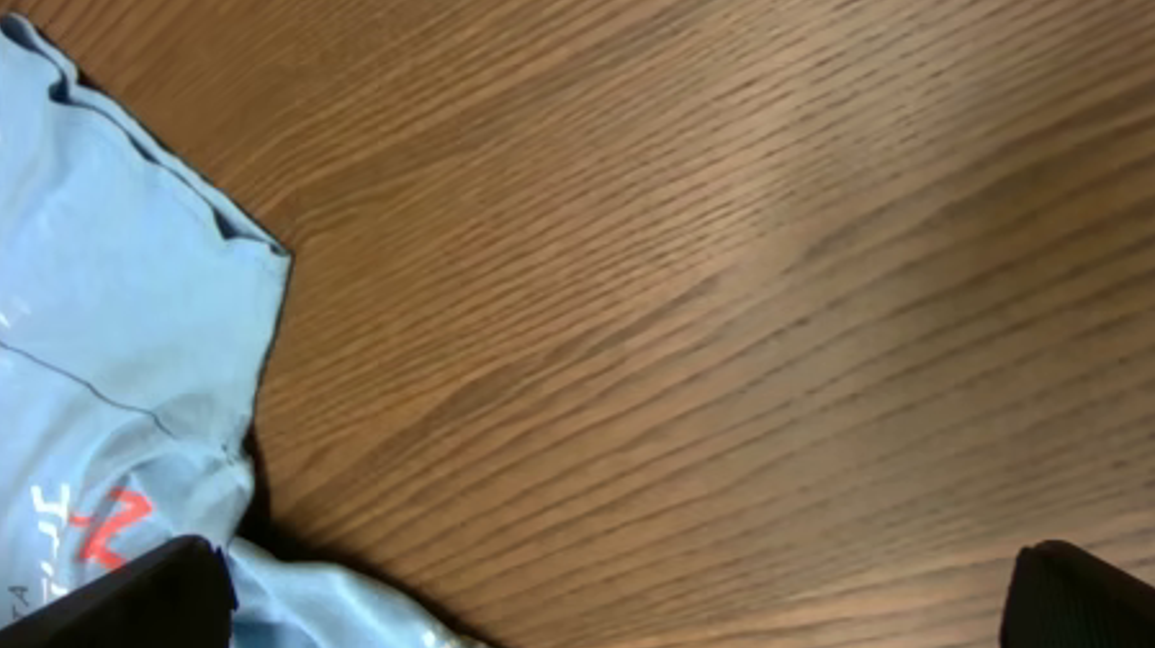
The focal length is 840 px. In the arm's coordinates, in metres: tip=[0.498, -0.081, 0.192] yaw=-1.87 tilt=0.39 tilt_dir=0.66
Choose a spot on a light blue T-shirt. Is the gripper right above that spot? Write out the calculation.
Light blue T-shirt: pixel (55, 410)
Going straight down, the gripper lands at: (811, 267)
Error right in the picture: about -0.375 m
Error up in the picture: about -0.101 m
Picture right, in the arm's axes = (cos(yaw), sin(yaw)) = (cos(-1.87), sin(-1.87)) = (-0.295, -0.956)
Picture up, in the arm's axes = (-sin(yaw), cos(yaw)) = (0.956, -0.295)
Move = error right * picture right + error up * picture up = -0.375 * (-0.295, -0.956) + (-0.101) * (0.956, -0.295) = (0.014, 0.388) m
Goal = tip + move = (0.498, -0.081) + (0.014, 0.388) = (0.512, 0.307) m
Distance to move = sqrt(0.014^2 + 0.388^2) = 0.388 m
Lined up (within 0.02 m)? 0.388 >= 0.02, so no
